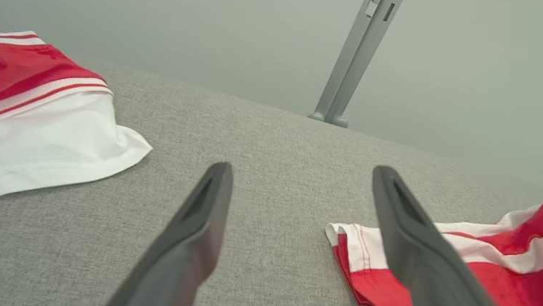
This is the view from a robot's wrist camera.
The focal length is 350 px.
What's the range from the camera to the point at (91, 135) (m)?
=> 0.233
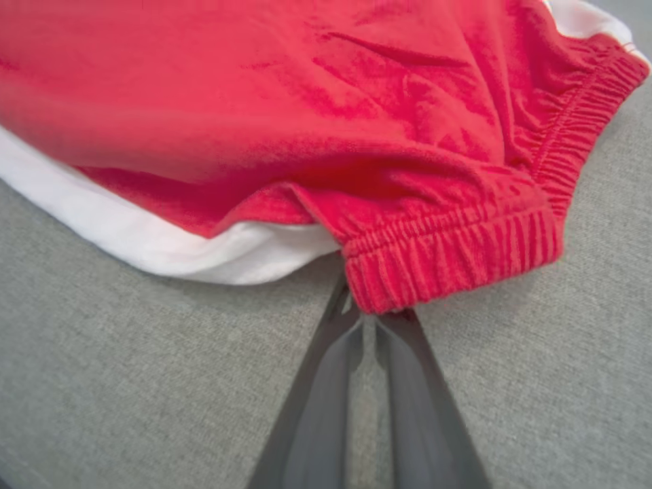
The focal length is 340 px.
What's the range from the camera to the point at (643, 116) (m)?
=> 0.144
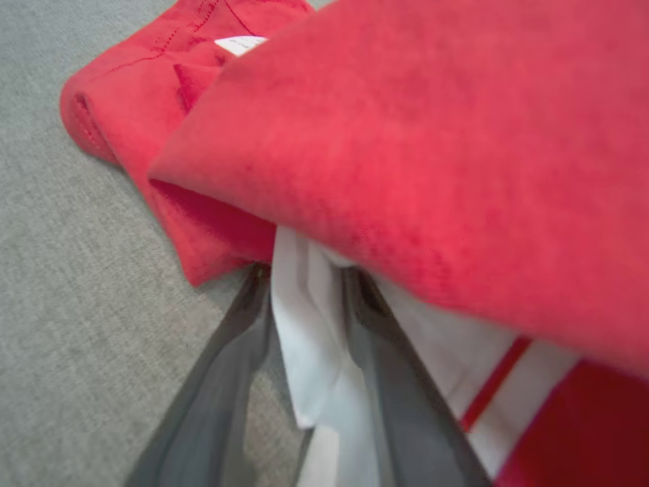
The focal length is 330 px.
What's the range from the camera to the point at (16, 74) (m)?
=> 0.123
